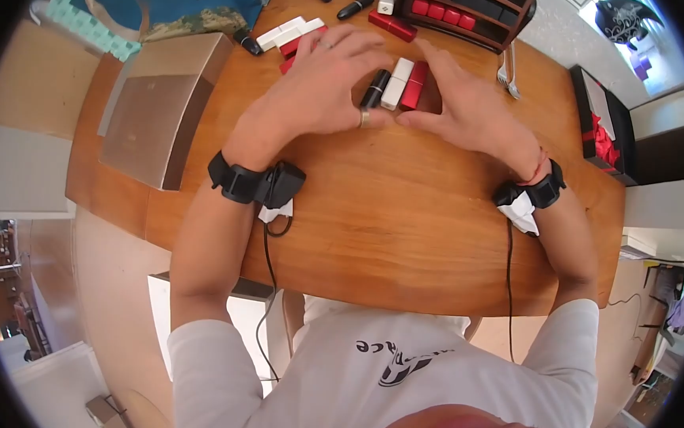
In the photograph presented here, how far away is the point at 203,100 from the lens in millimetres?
293

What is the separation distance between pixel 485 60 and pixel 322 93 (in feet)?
0.958

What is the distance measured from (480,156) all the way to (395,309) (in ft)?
0.769

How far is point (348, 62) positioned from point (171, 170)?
0.271 m

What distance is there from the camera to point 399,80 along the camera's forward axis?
0.873 ft

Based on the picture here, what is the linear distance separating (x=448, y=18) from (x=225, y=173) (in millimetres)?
340

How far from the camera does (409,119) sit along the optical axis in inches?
10.65

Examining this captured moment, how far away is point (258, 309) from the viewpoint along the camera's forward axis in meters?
0.505

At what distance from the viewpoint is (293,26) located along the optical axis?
27.4 cm

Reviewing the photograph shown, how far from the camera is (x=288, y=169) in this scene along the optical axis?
0.247m

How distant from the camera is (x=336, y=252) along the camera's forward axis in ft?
0.966

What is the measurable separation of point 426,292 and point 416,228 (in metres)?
0.086

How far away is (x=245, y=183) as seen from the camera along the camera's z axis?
22.0cm

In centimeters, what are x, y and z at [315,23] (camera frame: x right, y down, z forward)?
(-4.0, -27.8, 27.3)

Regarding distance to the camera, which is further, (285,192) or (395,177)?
(395,177)

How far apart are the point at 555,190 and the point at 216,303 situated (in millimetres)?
421

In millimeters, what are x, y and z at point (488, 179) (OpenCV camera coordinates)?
(198, -45, 283)

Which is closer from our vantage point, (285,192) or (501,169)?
(285,192)

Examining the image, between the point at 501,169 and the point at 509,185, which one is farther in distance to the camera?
the point at 501,169

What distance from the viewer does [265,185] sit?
245mm

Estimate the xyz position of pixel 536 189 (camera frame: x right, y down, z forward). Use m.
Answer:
(0.223, -0.027, 0.212)
